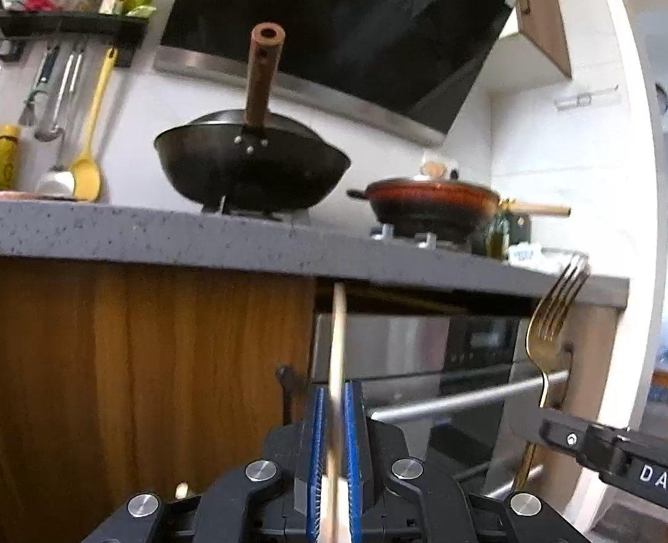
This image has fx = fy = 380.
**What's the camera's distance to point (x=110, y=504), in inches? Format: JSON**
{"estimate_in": 11.3}

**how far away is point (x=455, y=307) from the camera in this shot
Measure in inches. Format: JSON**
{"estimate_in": 25.9}

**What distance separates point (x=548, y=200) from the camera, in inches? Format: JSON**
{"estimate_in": 47.3}

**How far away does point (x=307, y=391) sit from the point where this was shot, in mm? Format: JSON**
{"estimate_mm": 398}

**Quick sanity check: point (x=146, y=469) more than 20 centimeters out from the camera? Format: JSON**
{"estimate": true}

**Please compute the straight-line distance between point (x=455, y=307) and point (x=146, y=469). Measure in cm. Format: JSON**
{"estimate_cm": 55.0}

